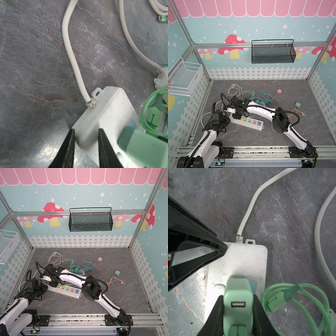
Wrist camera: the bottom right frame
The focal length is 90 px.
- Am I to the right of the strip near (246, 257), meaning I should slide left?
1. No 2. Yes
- 1. No
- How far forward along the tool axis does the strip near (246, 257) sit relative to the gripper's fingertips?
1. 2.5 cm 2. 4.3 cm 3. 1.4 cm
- 2. 4.3 cm
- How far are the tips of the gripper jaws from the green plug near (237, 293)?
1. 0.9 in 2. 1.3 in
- 1. 0.9 in
